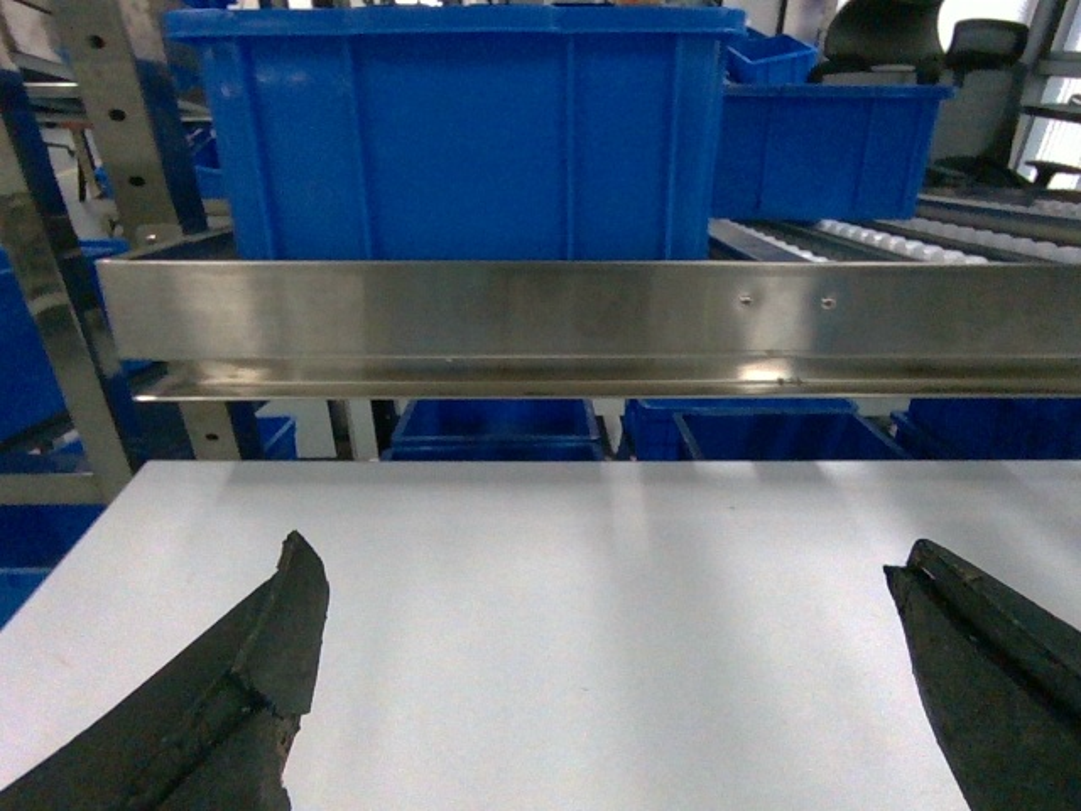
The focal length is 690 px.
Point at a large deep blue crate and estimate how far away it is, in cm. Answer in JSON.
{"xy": [475, 130], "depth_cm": 43.5}
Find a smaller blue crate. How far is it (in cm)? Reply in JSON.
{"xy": [737, 435], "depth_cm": 129.5}
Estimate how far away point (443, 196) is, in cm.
45.4
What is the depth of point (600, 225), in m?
0.463
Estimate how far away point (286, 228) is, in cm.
46.6
